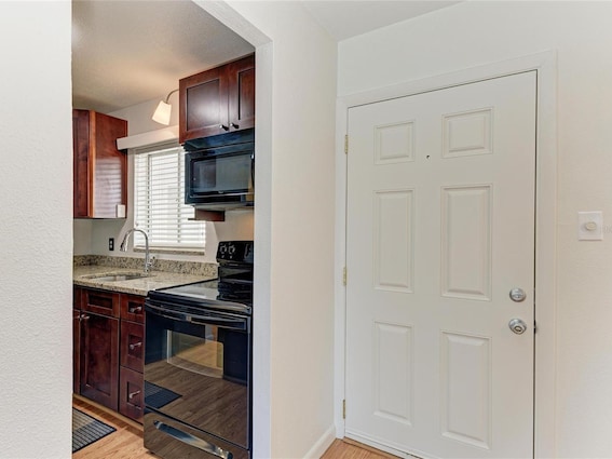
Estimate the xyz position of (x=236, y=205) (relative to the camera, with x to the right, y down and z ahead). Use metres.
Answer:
(-0.43, -0.15, 2.11)

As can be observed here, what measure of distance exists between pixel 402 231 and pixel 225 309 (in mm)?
1030

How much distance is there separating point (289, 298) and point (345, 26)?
1528 mm

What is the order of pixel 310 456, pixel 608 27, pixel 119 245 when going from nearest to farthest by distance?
pixel 608 27, pixel 310 456, pixel 119 245

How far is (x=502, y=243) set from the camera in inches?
65.3

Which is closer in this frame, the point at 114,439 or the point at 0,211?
the point at 0,211

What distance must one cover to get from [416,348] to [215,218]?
1567 mm

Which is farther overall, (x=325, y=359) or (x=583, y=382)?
(x=325, y=359)

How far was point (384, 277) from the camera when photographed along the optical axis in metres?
1.96

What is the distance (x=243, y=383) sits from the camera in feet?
5.29

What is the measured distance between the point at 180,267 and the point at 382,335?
5.58 feet

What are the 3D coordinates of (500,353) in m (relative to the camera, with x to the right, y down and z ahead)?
(0.93, 0.59, 1.67)

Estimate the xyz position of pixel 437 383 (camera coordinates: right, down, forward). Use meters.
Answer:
(0.69, 0.81, 1.81)

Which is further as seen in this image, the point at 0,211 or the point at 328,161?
the point at 328,161

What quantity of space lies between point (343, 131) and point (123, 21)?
1.33 metres

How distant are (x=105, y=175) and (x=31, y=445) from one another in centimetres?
265

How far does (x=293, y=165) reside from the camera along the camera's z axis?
5.54 feet

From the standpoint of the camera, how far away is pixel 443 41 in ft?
5.86

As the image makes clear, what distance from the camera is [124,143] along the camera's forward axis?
2921 mm

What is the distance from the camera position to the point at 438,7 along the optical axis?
176 cm

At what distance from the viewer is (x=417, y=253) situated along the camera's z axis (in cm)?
186

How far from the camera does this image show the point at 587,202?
1.49 meters

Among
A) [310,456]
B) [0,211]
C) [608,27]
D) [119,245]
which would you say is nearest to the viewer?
[0,211]
